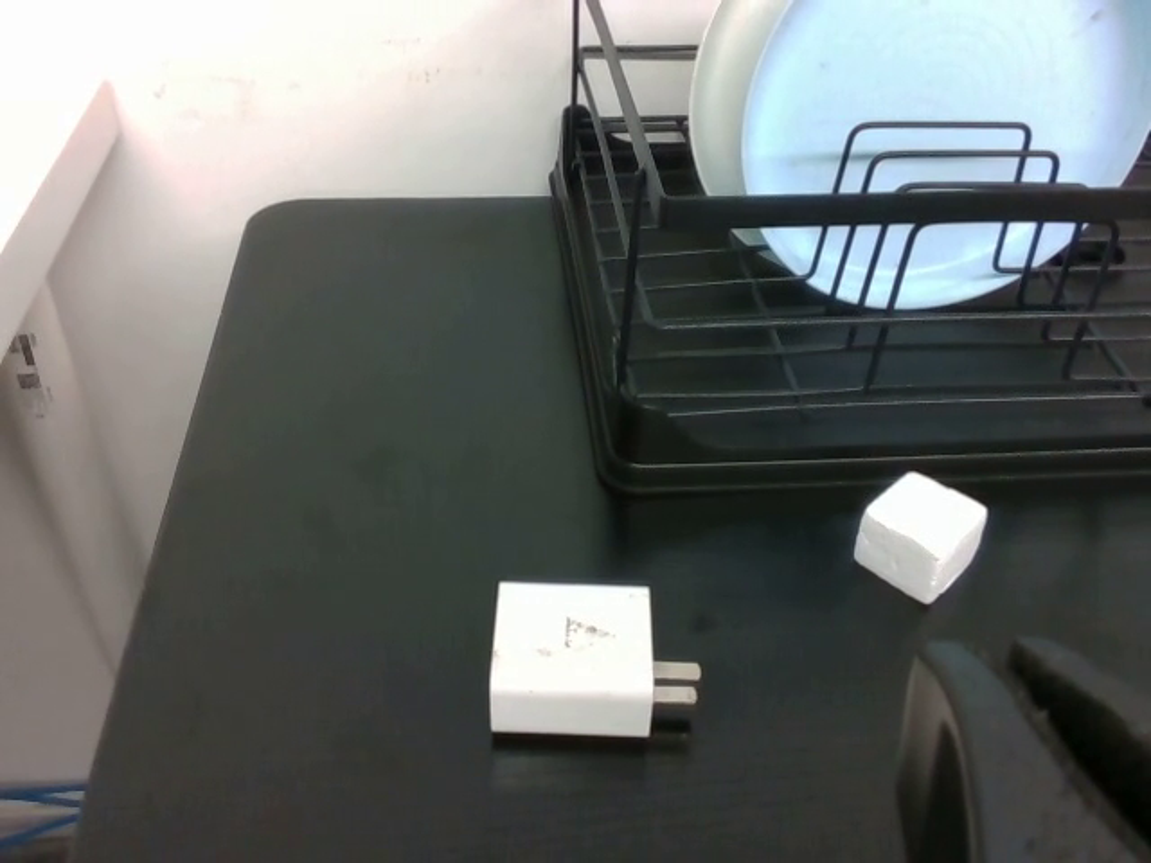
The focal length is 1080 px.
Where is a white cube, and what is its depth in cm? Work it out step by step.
Location: (919, 534)
Edge pixels: (871, 503), (968, 565)
Span in pixels = sqrt((968 - 871)**2 + (565 - 503)**2) = 115 px
Physical span ~ 4.5 cm
Distance from the camera = focal length * physical span / span in pixels = 1080 * 4.5 / 115 = 42.3 cm
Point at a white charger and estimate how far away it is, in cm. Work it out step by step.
Location: (576, 660)
Edge pixels: (494, 657), (690, 663)
Span in pixels = sqrt((690 - 494)**2 + (663 - 657)**2) = 196 px
Physical span ~ 6.8 cm
Distance from the camera = focal length * physical span / span in pixels = 1080 * 6.8 / 196 = 37.5 cm
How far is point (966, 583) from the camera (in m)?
0.43
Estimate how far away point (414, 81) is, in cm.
70.9
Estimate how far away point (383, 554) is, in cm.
44.5
